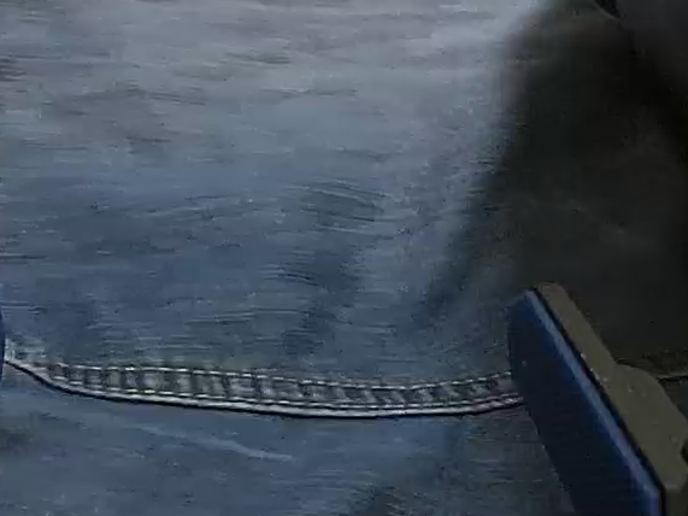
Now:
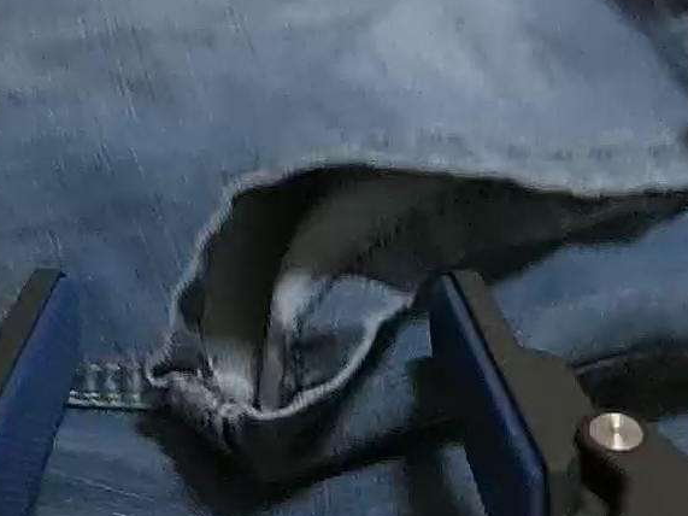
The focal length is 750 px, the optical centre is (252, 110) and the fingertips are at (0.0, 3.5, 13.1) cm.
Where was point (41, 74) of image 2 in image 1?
[53, 123]
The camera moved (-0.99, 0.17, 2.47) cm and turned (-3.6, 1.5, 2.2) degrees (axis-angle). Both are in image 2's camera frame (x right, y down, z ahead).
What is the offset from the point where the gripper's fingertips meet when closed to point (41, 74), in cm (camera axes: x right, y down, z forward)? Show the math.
Same point in image 1: (53, 123)
Lens distortion: too large to triangulate
Estimated depth ≈ 17.3 cm
Right of the camera ≈ -5.0 cm
Down from the camera ≈ -0.9 cm
Offset = (right, down, depth) - fingertips = (-5.0, -0.9, 17.3) - (0.0, 3.5, 13.1) = (-5.0, -4.4, 4.2) cm
Between the fingers? no
